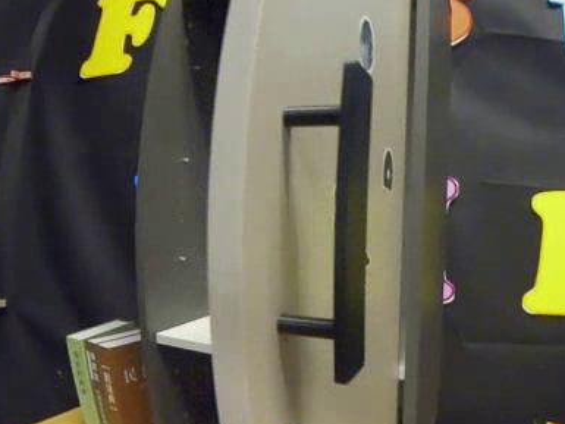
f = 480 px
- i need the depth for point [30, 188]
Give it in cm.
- Around 116.7 centimeters.
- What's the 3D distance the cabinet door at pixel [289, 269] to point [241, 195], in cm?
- They're about 5.3 centimeters apart.
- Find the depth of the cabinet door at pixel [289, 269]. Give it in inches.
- Roughly 8.0 inches from the viewpoint.
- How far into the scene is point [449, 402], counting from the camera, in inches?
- Estimated at 36.8 inches.
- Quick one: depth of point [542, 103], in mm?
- 865 millimeters, roughly.
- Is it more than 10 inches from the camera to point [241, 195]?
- no
